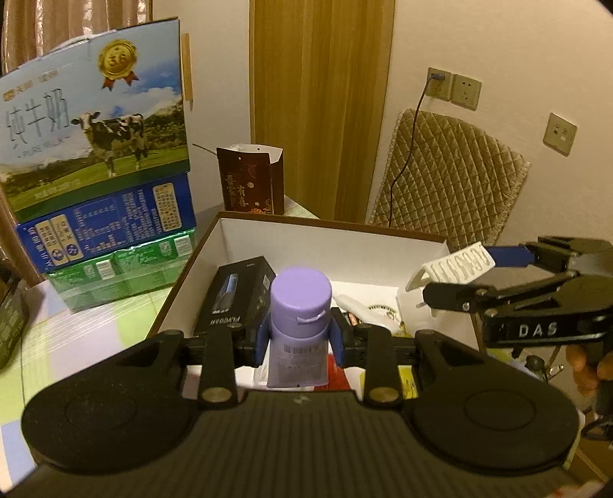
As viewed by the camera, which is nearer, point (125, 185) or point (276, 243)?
point (125, 185)

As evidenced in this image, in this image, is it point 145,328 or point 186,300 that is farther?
point 145,328

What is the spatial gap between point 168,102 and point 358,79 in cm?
62.8

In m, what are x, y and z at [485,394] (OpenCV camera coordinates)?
(0.045, 0.037, 0.052)

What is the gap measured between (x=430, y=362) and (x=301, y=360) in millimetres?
70

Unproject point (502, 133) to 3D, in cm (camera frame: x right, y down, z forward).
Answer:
(55.2, -30.6, 59.7)

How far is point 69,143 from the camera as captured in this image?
238 millimetres

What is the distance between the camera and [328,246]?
0.420m

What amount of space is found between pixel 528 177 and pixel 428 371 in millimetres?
806

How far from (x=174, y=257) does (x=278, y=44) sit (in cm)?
47.7

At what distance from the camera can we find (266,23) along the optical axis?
1.475ft

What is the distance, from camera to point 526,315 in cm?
9.7

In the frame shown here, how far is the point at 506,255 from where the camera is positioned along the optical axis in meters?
0.199

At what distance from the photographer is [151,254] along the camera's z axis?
15.08 inches

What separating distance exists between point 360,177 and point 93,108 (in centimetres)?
87.6

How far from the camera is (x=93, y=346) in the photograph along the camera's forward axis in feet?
1.086

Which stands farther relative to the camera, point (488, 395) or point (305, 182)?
point (305, 182)

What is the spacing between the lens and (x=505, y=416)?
0.043m

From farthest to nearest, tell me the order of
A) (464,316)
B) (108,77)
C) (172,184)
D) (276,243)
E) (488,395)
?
(276,243) → (172,184) → (464,316) → (108,77) → (488,395)

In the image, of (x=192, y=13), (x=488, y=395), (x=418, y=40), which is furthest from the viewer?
(x=418, y=40)

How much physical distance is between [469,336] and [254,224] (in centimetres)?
32.5

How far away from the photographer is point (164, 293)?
42.8 centimetres

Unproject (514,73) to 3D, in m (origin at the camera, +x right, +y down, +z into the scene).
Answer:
(0.562, -0.451, 0.490)
